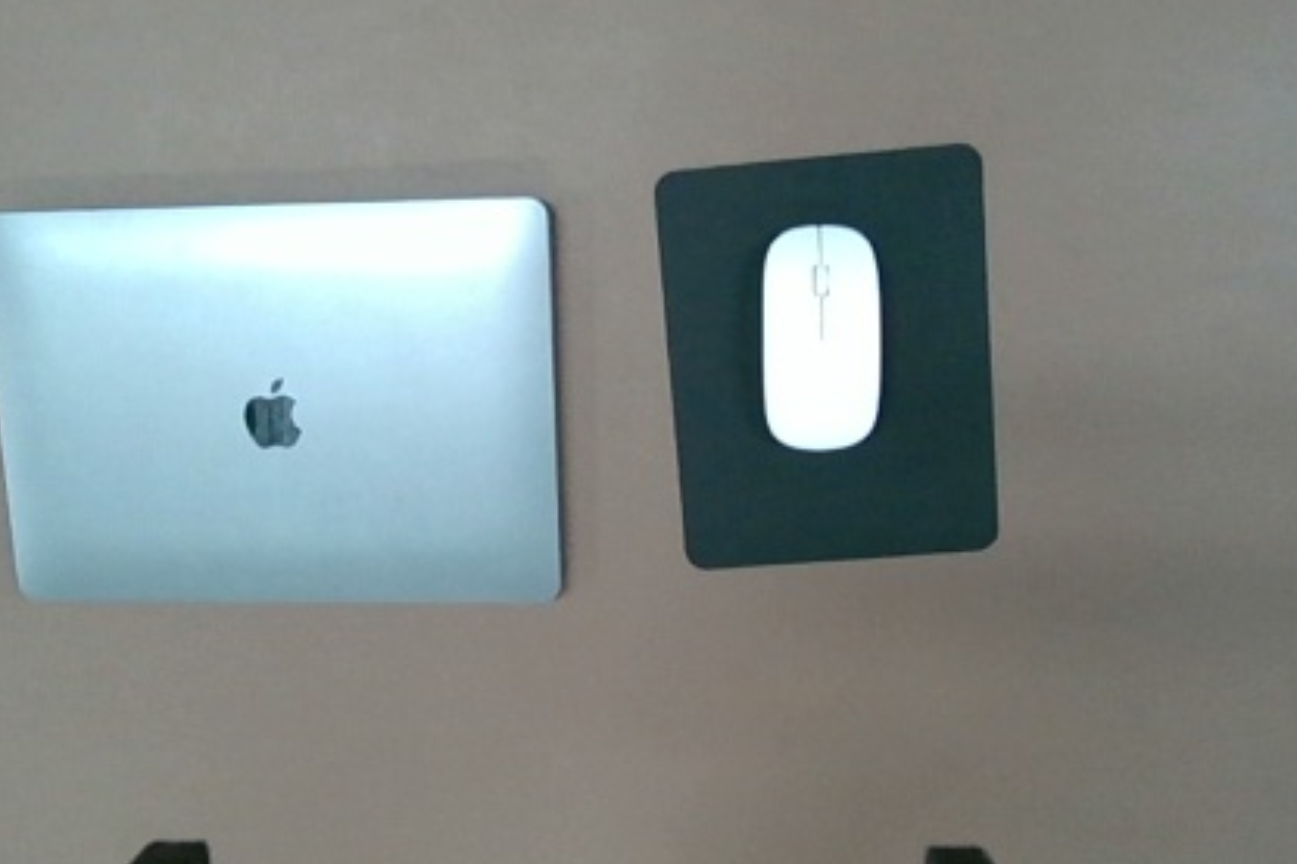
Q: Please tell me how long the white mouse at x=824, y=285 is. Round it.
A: 11 cm
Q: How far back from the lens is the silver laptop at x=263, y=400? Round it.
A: 64 cm
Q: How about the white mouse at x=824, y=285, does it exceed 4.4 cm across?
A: yep
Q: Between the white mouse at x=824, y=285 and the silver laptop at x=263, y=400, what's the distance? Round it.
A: 30 cm
